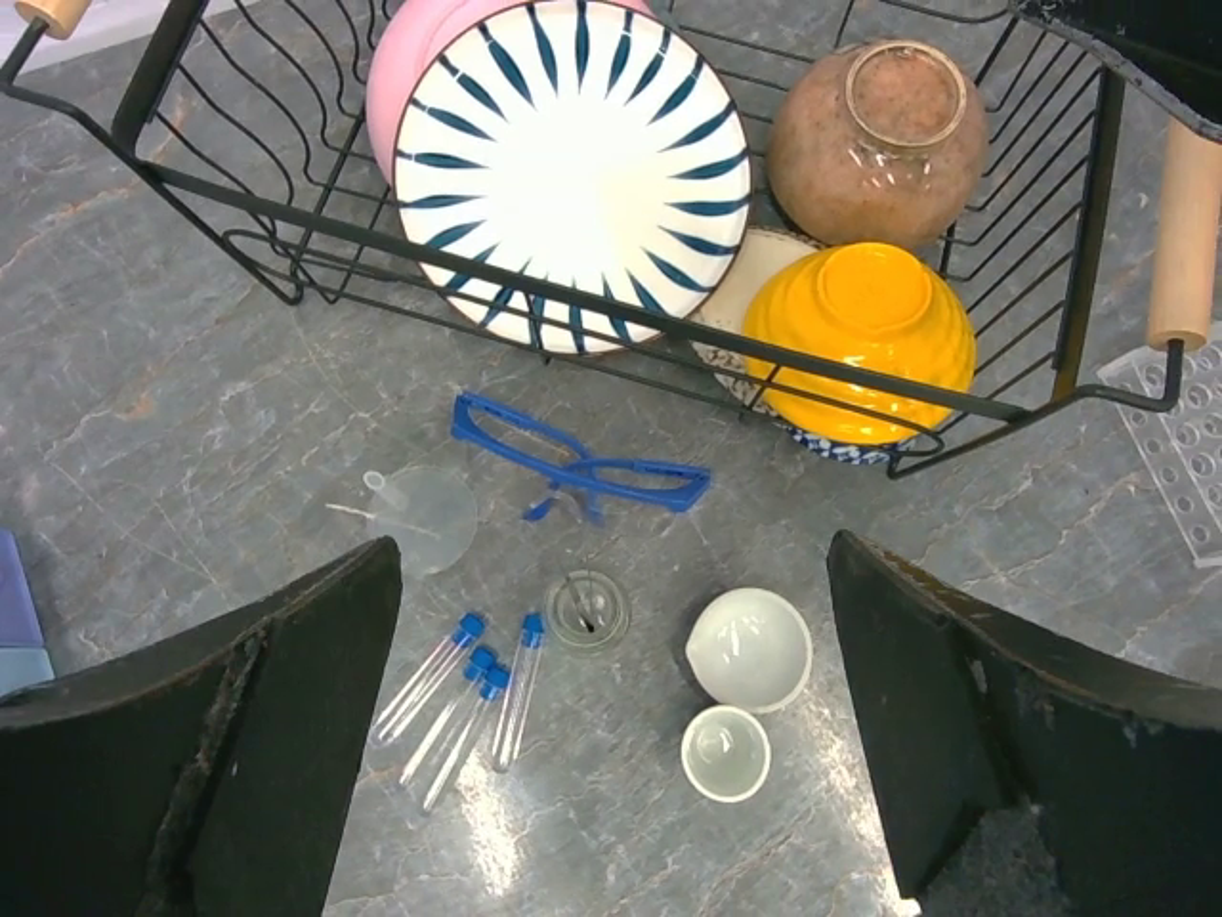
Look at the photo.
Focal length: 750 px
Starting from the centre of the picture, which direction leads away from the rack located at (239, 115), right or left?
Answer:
Right
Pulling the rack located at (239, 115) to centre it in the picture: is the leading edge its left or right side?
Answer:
Right
